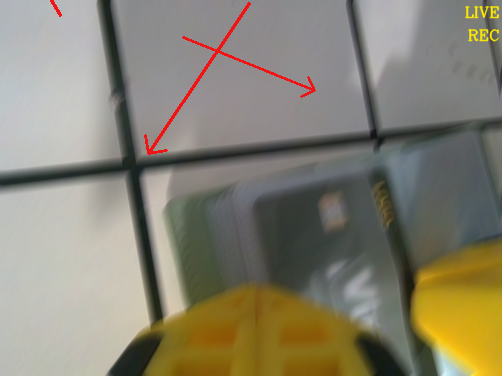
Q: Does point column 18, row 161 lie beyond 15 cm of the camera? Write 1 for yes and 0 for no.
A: 0
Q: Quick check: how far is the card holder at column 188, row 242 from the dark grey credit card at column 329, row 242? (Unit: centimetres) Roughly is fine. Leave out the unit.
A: 5
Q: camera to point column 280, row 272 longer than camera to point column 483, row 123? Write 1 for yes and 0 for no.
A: 0
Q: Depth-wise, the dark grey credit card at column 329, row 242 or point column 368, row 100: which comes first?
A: dark grey credit card at column 329, row 242
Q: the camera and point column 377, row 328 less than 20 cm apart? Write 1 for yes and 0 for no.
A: 1
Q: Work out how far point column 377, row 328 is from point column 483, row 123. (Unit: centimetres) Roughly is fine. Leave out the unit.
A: 13
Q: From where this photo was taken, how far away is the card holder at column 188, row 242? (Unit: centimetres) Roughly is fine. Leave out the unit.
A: 10
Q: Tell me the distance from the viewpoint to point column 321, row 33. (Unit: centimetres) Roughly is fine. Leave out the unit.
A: 13
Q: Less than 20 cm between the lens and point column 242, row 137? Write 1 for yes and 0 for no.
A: 1
